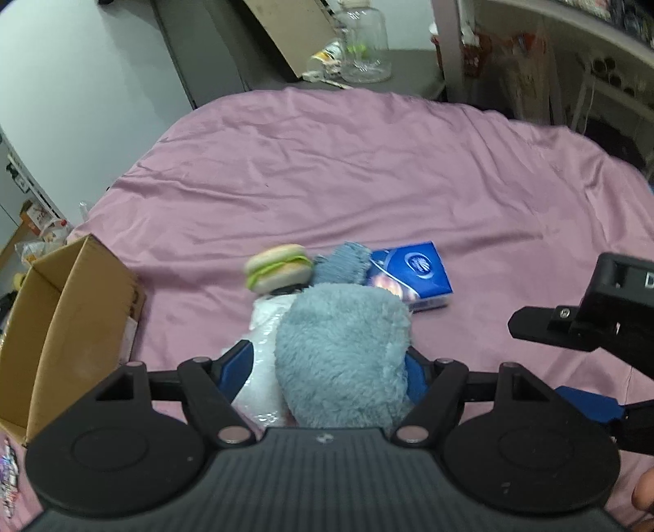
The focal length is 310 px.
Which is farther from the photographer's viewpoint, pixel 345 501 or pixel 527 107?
pixel 527 107

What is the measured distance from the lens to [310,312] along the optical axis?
149mm

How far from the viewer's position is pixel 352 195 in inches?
12.12

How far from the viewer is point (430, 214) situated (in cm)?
27.0

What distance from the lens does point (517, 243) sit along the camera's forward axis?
0.238 metres

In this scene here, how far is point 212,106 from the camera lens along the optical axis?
1.778 ft

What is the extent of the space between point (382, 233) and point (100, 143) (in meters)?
1.415

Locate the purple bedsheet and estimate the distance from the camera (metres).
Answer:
(368, 172), 0.323 metres

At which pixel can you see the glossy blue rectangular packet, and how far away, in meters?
(413,274), 0.211 meters

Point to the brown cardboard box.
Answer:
[61,327]

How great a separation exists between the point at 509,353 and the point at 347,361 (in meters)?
0.141

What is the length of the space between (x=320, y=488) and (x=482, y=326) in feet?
0.651

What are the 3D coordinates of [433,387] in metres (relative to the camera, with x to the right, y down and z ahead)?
(0.032, 0.033, 0.080)

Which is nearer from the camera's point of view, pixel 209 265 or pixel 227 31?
pixel 209 265

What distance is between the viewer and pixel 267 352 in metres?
0.173

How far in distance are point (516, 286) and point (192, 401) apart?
0.245m

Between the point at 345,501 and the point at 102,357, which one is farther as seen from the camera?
the point at 102,357

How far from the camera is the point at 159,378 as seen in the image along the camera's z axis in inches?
3.33

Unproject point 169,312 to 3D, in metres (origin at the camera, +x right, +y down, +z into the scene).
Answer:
(-0.146, 0.038, 0.262)

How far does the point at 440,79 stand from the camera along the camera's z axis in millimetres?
538

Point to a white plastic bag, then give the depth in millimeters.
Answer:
(261, 368), 168 millimeters

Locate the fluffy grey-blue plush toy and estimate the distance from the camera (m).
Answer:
[343,351], 0.132 m
